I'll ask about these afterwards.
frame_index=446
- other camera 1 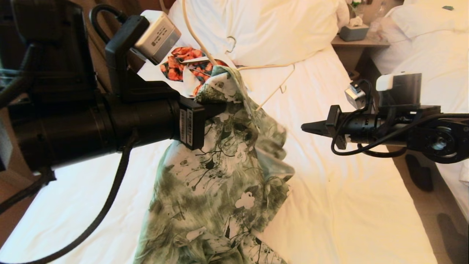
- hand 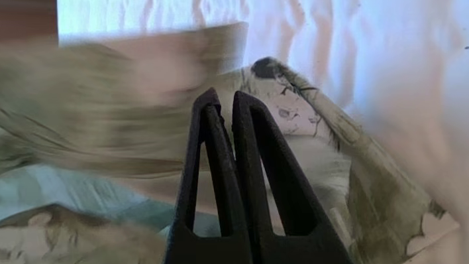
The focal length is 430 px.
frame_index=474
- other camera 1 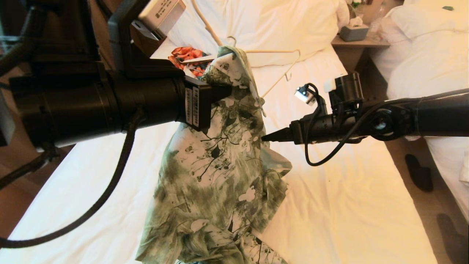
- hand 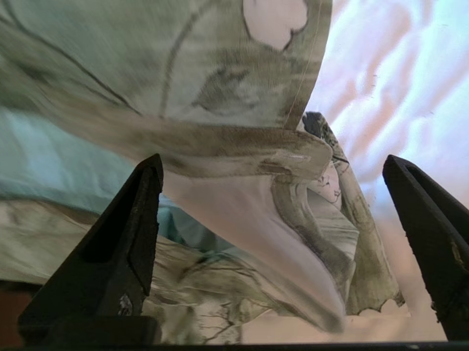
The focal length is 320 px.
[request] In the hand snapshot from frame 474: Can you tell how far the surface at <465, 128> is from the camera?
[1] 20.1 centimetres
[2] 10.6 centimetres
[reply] 1
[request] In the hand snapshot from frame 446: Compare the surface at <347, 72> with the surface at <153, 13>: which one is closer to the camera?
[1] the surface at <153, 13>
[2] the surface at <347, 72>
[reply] 2
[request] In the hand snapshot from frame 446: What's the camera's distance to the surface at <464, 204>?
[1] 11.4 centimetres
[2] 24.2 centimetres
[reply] 2
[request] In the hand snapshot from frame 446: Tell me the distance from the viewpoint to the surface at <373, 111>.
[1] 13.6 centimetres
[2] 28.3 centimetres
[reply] 2
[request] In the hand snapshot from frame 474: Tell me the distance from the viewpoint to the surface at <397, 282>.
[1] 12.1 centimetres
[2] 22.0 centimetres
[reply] 2
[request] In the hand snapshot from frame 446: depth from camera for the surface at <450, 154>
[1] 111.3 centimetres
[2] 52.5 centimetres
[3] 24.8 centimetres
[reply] 3
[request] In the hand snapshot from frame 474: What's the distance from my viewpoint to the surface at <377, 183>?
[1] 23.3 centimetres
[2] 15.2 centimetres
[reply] 1
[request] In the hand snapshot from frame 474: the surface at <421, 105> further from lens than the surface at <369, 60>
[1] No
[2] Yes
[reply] 1
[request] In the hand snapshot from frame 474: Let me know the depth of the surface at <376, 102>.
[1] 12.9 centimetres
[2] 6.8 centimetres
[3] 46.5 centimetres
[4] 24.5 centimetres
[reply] 4
